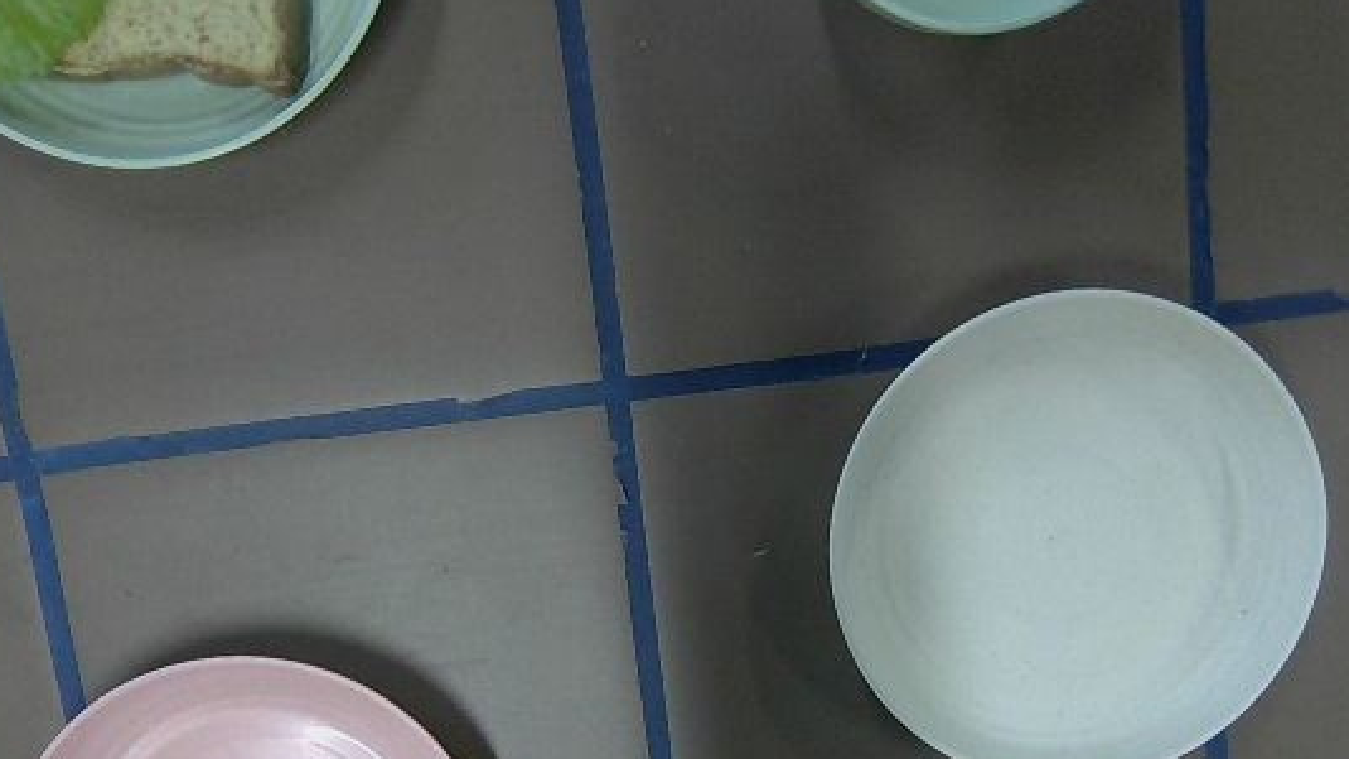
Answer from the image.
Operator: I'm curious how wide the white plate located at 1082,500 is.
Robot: 0.199 m.
